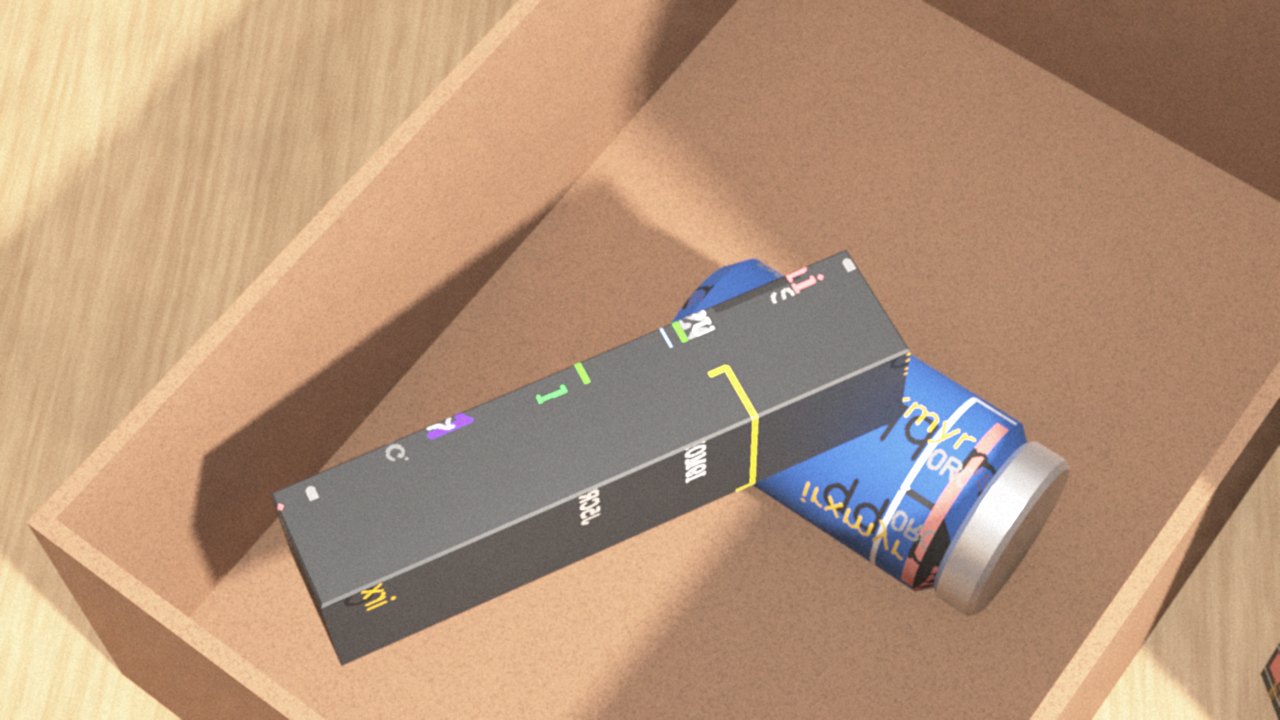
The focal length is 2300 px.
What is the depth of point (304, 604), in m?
0.75
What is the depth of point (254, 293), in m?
0.67
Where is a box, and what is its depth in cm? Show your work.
Pixel: (592, 455)
Opposite edges: (303, 581), (891, 321)
Size in the image = sqrt((891 - 303)^2 + (581 - 321)^2) = 643 px
True size: about 18.6 cm
Distance = focal length * true size / size in the image = 2300 * 18.6 / 643 = 66.5 cm
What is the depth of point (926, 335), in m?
0.79
